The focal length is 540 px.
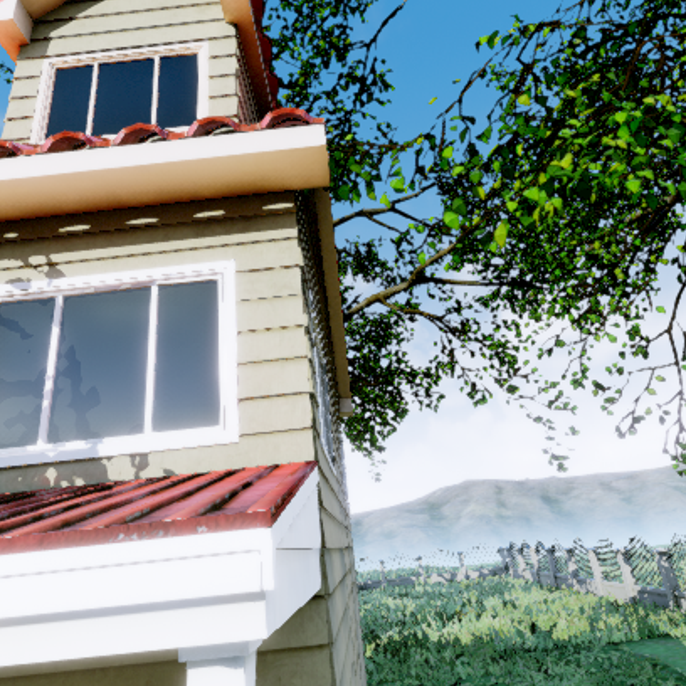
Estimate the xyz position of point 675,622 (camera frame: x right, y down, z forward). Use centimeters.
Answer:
(1131, 948, 1916)

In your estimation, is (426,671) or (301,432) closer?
(301,432)

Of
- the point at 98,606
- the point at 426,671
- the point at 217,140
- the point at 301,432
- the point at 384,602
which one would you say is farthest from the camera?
the point at 384,602

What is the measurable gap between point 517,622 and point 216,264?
20.4 m

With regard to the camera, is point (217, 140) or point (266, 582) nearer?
point (266, 582)

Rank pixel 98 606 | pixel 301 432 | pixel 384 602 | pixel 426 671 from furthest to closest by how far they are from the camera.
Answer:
pixel 384 602 → pixel 426 671 → pixel 301 432 → pixel 98 606

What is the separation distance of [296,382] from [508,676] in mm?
13845

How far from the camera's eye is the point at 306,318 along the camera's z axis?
3.96 meters

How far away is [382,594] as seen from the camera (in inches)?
1405

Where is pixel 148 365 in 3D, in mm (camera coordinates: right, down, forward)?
(-1409, 152, 3894)

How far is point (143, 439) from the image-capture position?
12.1ft

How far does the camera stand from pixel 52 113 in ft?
15.7

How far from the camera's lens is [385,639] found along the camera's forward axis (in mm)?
19935

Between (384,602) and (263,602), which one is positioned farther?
(384,602)

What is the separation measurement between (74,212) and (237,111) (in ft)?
5.38

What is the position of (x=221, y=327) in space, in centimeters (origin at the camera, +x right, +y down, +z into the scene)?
(-91, -13, 397)

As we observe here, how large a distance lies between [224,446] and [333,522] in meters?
1.68

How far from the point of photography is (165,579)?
4.90 ft

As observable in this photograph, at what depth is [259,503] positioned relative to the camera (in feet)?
5.53

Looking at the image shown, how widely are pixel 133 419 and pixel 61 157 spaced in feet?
6.68

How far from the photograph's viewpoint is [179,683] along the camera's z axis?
3.20m

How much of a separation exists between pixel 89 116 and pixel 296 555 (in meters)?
4.35

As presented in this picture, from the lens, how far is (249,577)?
1489mm
